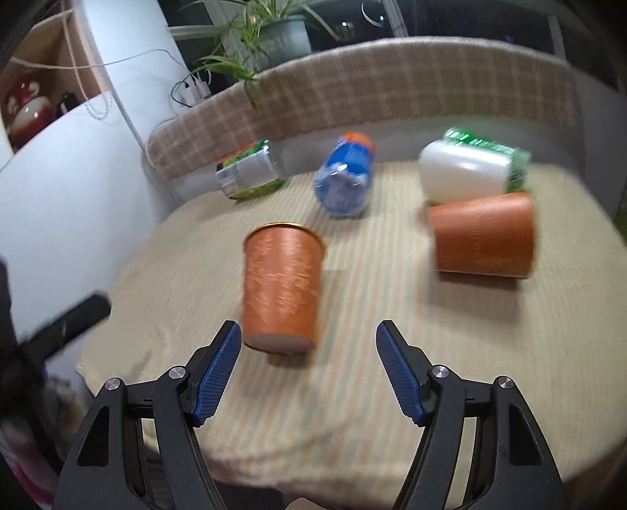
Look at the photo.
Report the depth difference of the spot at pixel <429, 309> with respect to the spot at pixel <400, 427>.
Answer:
Roughly 51mm.
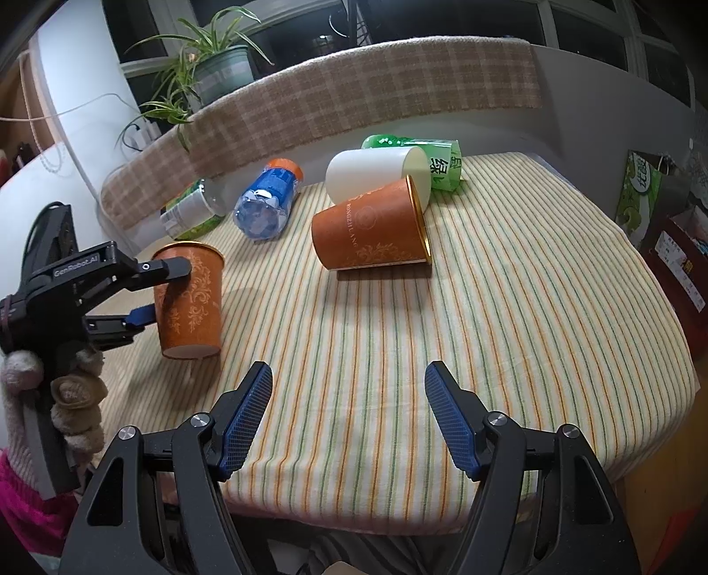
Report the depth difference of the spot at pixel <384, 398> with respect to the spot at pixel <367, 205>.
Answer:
Roughly -36mm.
